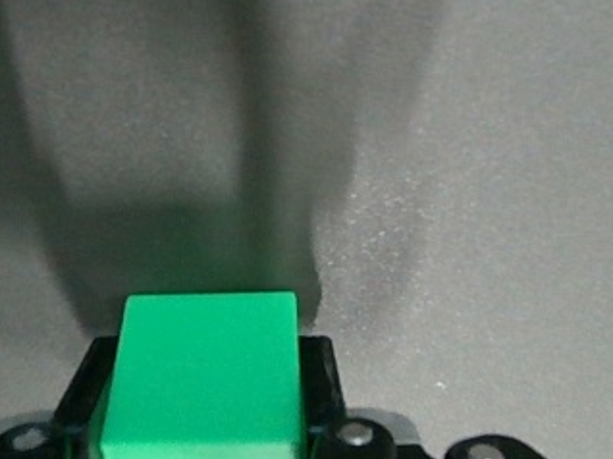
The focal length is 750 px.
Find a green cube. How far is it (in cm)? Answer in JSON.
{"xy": [201, 438], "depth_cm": 12.5}
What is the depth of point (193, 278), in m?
0.15
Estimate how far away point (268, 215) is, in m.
0.14
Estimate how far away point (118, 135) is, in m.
0.13
